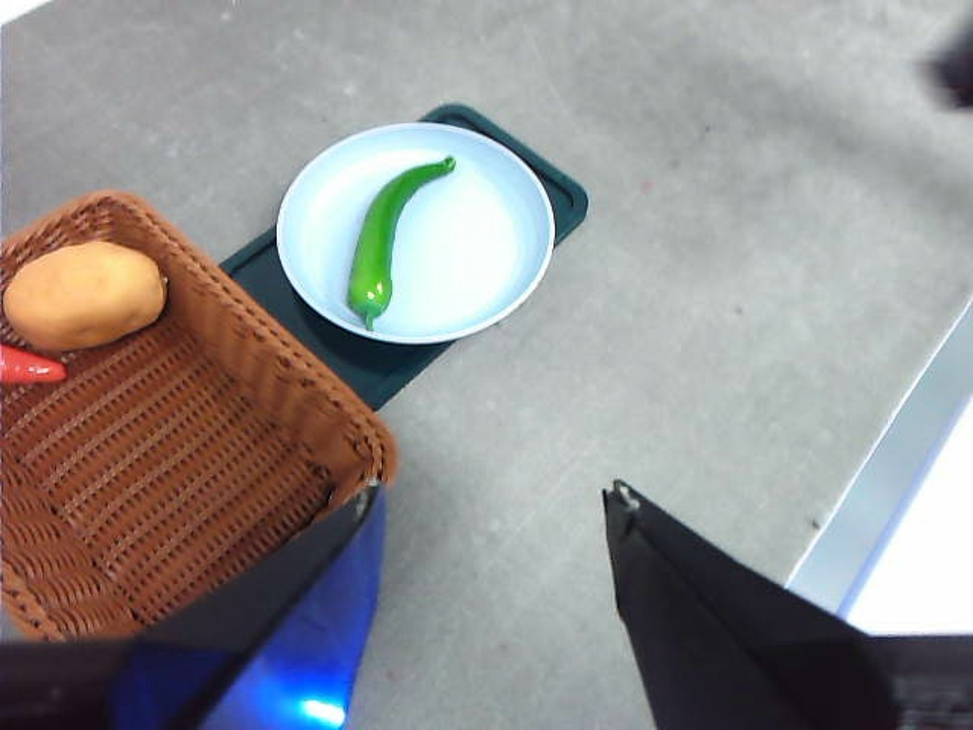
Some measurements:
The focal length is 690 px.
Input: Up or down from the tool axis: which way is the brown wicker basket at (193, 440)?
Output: It's down in the gripper's frame.
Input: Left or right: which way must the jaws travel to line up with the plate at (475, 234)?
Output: The plate at (475, 234)? left.
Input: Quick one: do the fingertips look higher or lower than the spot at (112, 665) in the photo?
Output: The fingertips are higher in the photo.
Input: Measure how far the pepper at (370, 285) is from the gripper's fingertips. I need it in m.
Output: Approximately 0.365 metres.
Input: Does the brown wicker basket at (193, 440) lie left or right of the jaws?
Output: It's left for the brown wicker basket at (193, 440).
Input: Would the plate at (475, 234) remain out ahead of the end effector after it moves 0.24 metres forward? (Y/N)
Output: Y.
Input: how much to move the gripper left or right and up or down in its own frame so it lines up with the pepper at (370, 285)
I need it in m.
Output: The gripper should go 0.088 metres to the left and 0.043 metres down.
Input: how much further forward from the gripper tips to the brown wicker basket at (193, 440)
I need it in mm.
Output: Approximately 277 millimetres.
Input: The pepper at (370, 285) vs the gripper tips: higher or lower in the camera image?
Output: In the camera image, the pepper at (370, 285) appears higher than the gripper tips.
